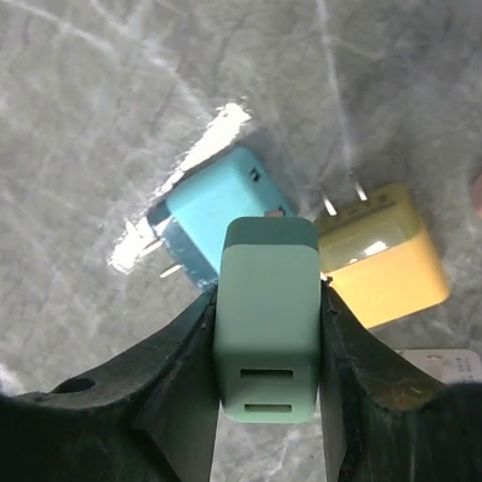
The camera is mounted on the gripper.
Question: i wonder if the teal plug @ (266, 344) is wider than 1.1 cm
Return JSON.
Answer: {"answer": true}

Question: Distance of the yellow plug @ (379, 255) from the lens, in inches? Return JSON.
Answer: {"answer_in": 7.0}

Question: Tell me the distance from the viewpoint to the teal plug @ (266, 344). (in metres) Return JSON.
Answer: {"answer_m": 0.121}

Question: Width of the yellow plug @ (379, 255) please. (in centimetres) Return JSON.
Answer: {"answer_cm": 4.0}

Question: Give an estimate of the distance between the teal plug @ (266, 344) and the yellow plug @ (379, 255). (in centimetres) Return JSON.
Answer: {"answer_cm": 7.2}

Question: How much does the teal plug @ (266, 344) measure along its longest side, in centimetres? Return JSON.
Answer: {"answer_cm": 5.7}

